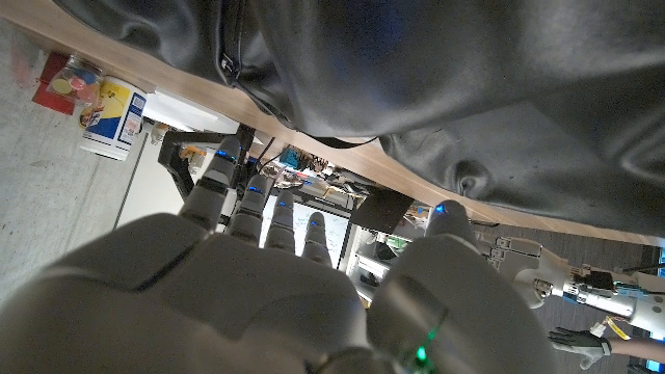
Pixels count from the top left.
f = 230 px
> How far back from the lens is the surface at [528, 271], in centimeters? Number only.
42.7
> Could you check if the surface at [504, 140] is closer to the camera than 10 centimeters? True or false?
false
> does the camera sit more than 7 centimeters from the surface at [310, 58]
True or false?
true
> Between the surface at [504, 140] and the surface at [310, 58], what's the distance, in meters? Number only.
0.166
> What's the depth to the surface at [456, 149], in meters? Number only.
0.227
